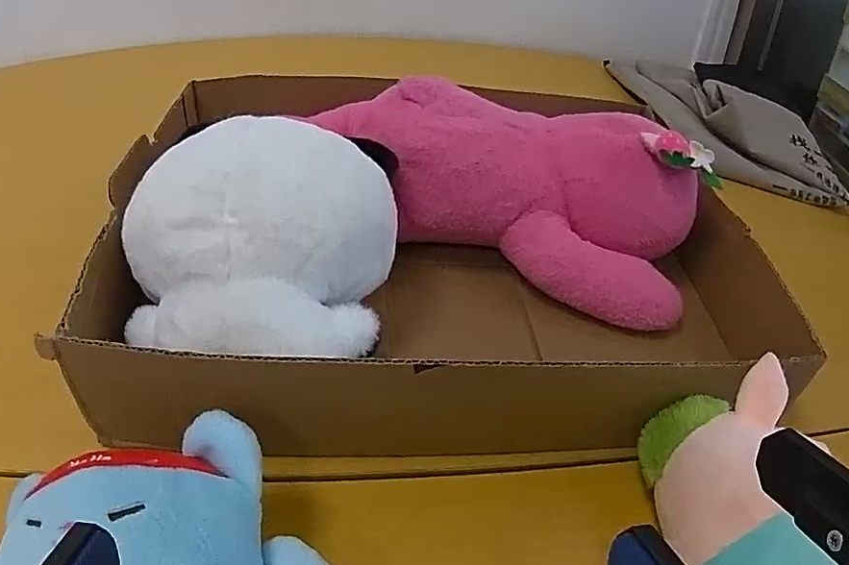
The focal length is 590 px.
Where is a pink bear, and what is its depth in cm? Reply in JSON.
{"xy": [517, 183], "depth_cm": 38.4}
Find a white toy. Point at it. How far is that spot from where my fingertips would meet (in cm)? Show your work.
Where the fingertips would meet: pixel (364, 509), depth ≈ 13.1 cm
White toy: pixel (259, 231), depth ≈ 28.6 cm
Ahead = object depth - fingertip depth = 28.6 - 13.1 = 15.5 cm
Right of the fingertips ≈ -5.3 cm
Down from the fingertips ≈ -9.6 cm
Distance = sqrt(ahead^2 + right^2 + down^2) = sqrt(15.5^2 + (-5.3)^2 + (-9.6)^2) = 19.0 cm
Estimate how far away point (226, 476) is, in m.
0.240
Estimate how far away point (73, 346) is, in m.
0.249
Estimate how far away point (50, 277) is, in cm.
41.6
